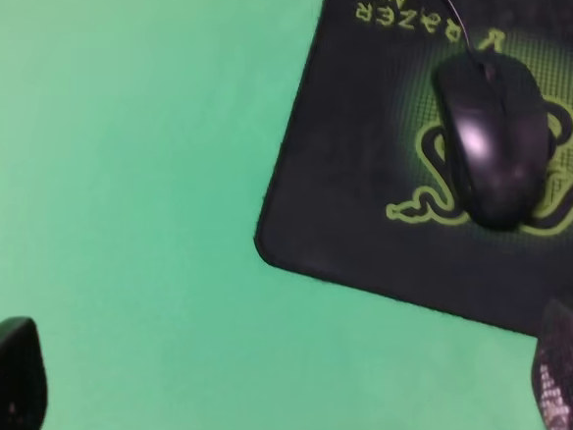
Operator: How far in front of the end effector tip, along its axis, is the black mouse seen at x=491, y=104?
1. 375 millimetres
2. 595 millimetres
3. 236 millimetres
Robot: 3
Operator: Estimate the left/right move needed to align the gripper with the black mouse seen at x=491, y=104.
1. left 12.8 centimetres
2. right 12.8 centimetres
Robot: 2
